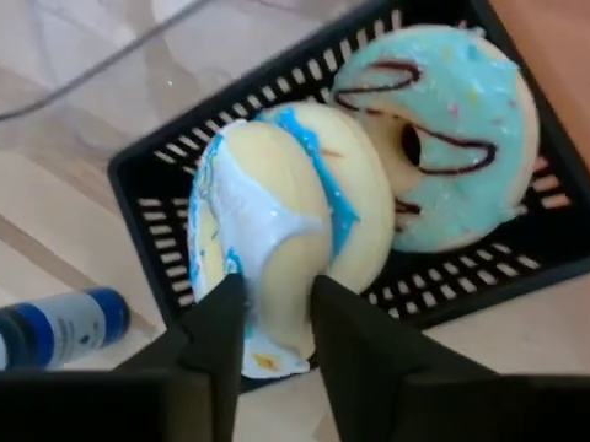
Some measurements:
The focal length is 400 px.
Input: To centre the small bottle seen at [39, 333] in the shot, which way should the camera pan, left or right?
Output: left
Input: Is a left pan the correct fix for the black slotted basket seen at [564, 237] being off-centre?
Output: no
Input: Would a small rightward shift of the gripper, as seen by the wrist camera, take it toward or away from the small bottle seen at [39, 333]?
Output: away from
